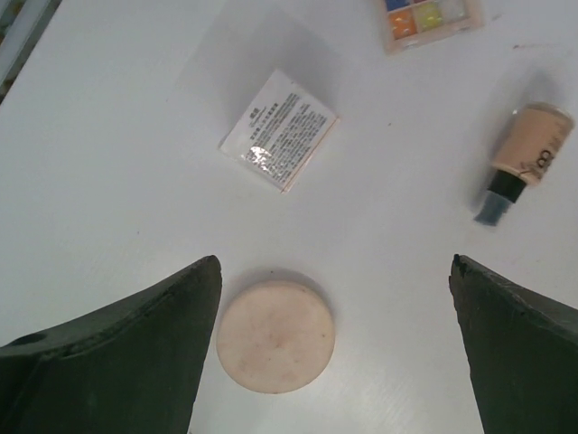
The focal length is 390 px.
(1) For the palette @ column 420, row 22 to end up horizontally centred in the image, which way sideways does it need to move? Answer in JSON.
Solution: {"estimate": "left"}
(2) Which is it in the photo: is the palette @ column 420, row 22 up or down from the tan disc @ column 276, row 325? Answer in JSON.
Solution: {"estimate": "up"}
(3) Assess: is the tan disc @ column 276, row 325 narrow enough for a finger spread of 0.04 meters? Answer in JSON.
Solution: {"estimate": false}
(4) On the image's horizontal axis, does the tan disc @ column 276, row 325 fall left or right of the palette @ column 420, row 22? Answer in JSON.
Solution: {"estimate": "left"}
